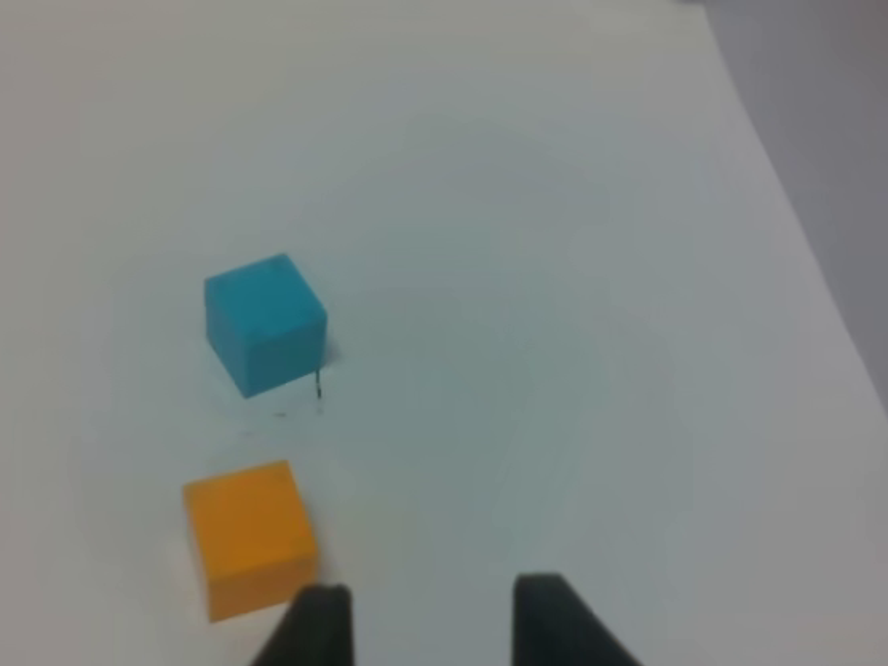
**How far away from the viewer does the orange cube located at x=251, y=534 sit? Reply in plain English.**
Relative to the camera, the orange cube located at x=251, y=534 sits at a depth of 35.3 cm.

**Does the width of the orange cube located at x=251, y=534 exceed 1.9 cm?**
yes

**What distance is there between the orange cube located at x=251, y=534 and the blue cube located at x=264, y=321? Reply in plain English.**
The direct distance between the orange cube located at x=251, y=534 and the blue cube located at x=264, y=321 works out to 10.1 cm.

